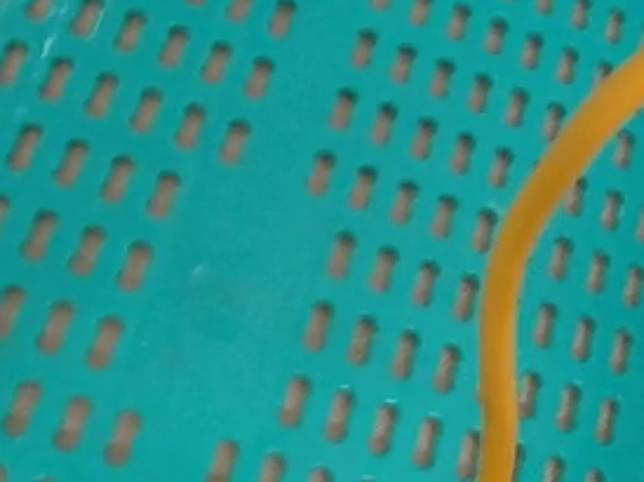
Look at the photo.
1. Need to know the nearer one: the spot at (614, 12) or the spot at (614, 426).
spot at (614, 426)
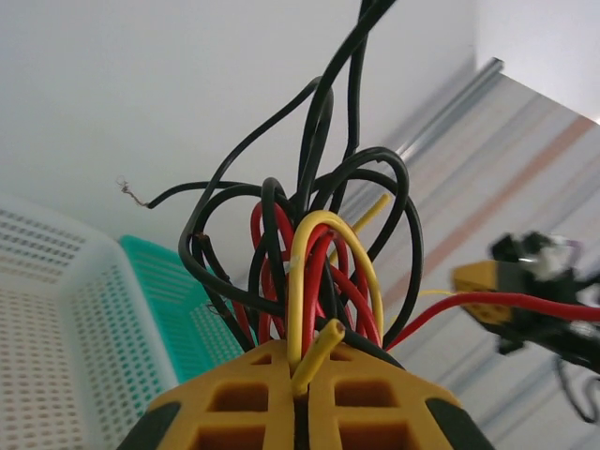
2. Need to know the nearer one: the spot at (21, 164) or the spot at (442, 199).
spot at (21, 164)
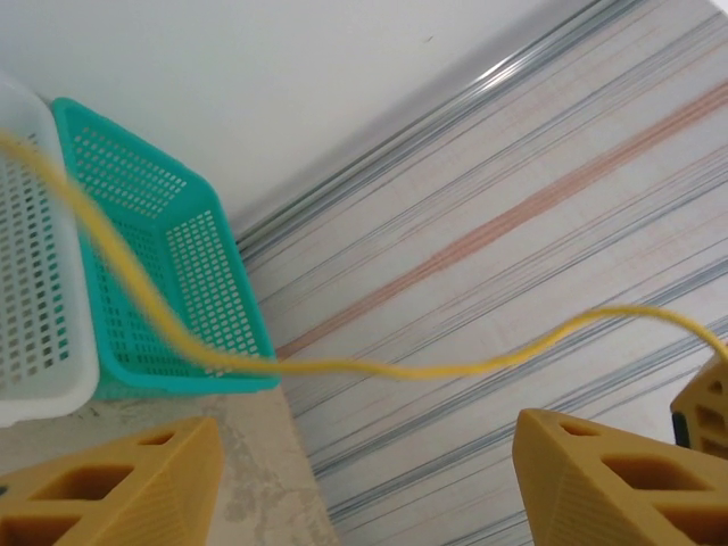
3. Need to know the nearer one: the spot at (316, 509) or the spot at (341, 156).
spot at (316, 509)
